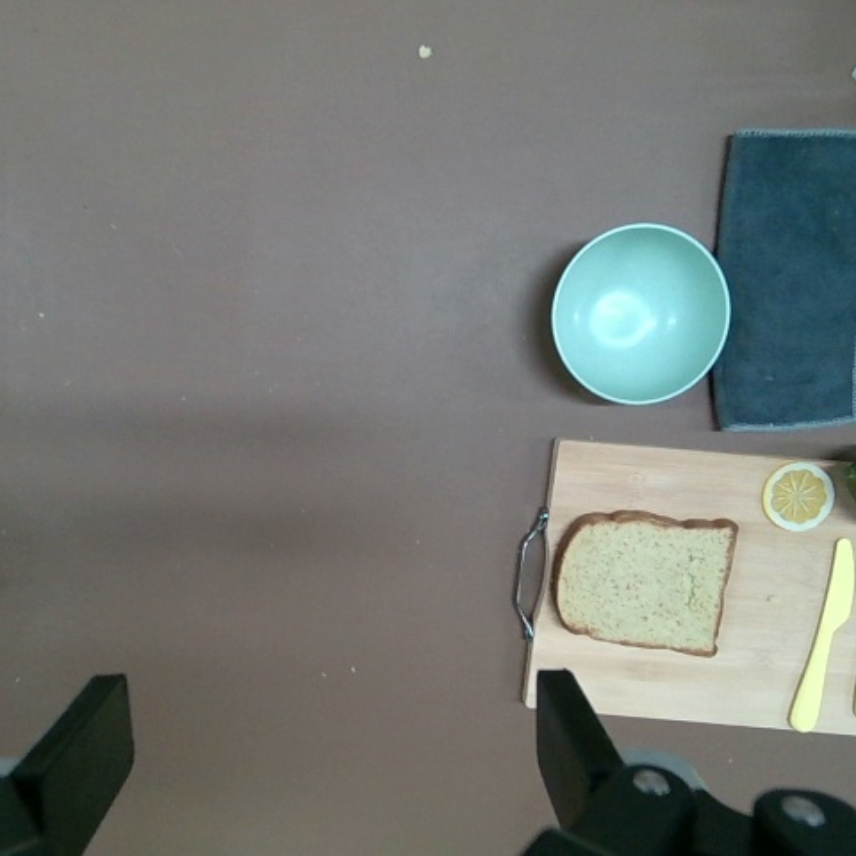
If the cutting board located at [742, 685] were slid straight up to the top edge of the photo, would it still be in the right half?
Yes
If the cutting board located at [742, 685] is the target, which direction of camera turn would worsen the aim, right or left?
Left
